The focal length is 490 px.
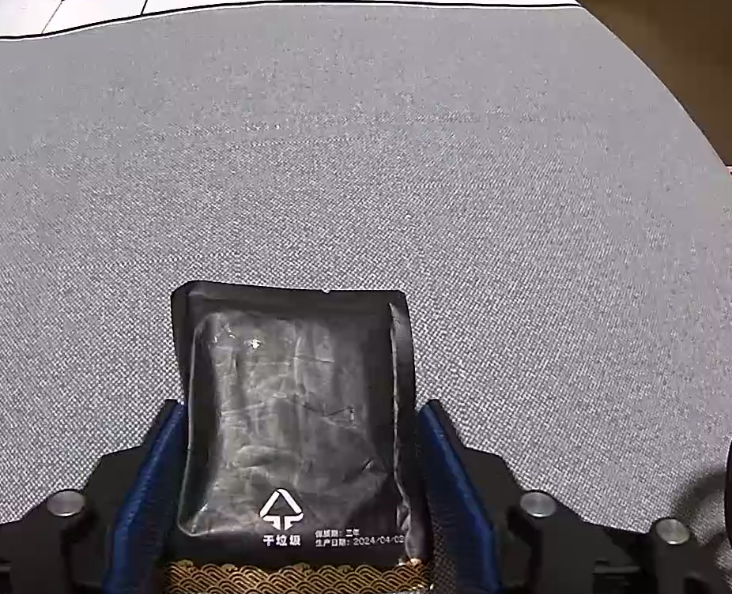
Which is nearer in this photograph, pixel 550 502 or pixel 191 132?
pixel 550 502

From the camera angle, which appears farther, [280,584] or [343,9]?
[343,9]

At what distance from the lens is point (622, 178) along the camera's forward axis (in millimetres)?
189

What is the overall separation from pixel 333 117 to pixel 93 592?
18.3cm

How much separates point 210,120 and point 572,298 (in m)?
0.154

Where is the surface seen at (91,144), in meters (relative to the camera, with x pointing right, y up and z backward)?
(-0.111, 0.063, -0.169)

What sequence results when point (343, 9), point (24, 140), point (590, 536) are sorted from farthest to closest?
point (343, 9) > point (24, 140) > point (590, 536)

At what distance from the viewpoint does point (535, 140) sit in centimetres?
19.6

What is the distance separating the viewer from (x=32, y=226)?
14.4cm

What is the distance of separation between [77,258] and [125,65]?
0.404ft

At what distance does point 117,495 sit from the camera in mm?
75

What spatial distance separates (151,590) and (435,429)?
3.12 inches

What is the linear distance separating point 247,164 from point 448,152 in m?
0.079

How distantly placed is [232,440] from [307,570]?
3.7 centimetres

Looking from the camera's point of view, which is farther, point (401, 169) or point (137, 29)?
point (137, 29)

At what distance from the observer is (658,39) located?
54.5cm

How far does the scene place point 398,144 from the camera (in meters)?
0.186

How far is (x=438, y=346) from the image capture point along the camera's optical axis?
0.140m

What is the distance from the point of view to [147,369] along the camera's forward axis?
4.91 inches

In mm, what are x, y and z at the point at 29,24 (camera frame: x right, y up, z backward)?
(-214, 181, -224)

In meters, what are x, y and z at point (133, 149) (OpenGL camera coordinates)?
(-0.090, 0.058, -0.169)

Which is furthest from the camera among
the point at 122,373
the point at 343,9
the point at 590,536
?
the point at 343,9

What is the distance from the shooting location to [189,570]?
0.097m
